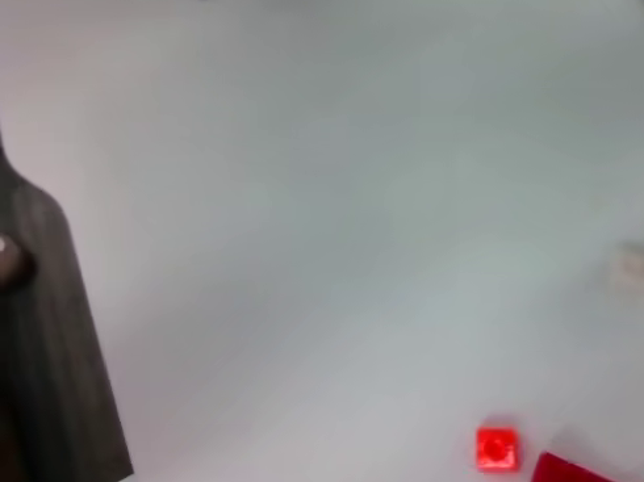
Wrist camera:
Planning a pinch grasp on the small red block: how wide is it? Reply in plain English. The estimated width of the small red block is 2cm.
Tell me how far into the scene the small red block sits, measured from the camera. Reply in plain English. The depth of the small red block is 33cm.
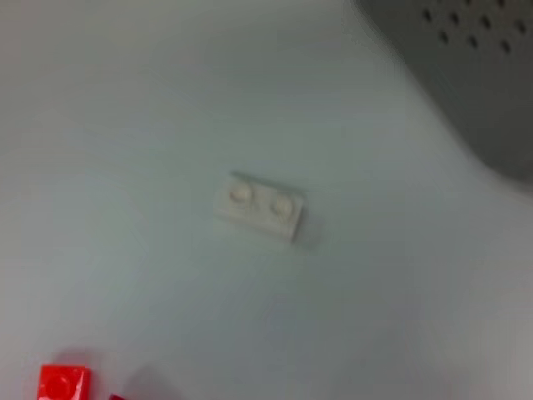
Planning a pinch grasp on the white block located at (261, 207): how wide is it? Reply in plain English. The estimated width of the white block located at (261, 207) is 2cm.
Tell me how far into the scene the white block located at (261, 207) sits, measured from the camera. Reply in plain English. The depth of the white block located at (261, 207) is 24cm.
